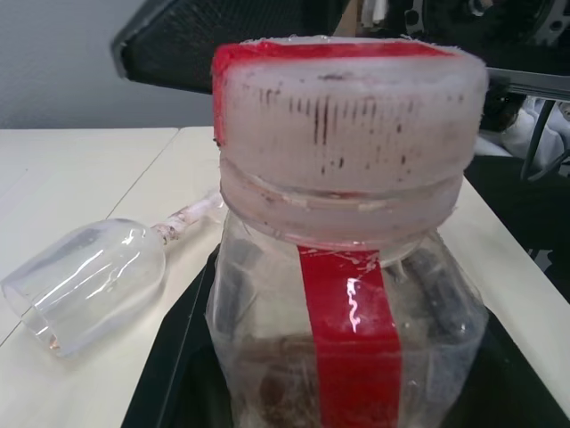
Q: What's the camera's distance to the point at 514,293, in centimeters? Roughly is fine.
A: 25cm
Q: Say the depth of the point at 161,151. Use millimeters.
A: 498mm
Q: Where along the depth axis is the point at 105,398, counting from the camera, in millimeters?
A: 206mm
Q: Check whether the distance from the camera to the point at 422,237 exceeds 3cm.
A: Yes
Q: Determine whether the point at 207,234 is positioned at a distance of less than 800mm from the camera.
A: Yes
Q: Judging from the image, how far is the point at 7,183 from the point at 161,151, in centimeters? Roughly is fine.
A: 19cm
